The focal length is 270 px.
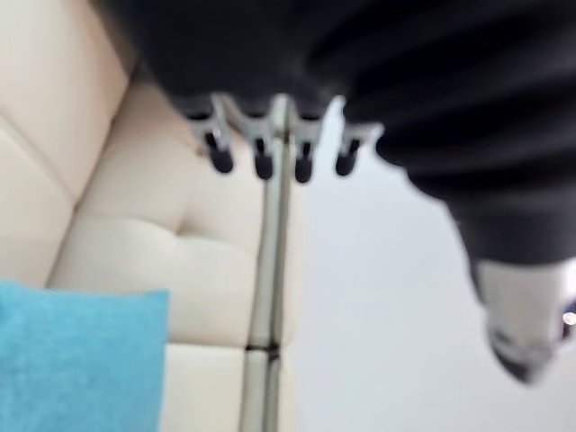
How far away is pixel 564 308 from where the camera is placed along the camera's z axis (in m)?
0.184

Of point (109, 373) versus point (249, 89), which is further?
point (109, 373)

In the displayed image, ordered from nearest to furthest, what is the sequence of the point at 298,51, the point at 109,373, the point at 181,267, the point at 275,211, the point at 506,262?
the point at 298,51 → the point at 506,262 → the point at 109,373 → the point at 181,267 → the point at 275,211

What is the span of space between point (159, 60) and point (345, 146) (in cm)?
11.3

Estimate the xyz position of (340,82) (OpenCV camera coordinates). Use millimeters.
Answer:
(18, -57, 108)

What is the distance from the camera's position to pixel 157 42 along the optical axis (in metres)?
0.098

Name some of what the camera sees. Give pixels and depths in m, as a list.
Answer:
- cushion (72,359): 0.209 m

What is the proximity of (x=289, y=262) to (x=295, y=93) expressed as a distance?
1.630ft

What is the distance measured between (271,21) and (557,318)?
0.840 feet

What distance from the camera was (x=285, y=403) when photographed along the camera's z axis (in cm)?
48.4

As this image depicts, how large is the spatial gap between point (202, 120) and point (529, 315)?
0.249 m

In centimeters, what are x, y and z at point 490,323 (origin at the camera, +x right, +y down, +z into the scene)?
(15.7, 7.9, 21.8)

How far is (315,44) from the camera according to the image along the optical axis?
0.324ft

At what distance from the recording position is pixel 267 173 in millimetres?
189

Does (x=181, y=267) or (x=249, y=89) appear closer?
(x=249, y=89)

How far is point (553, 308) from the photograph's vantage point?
0.183m

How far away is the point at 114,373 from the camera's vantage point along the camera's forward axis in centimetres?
24.1

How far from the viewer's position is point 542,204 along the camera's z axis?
0.383 feet
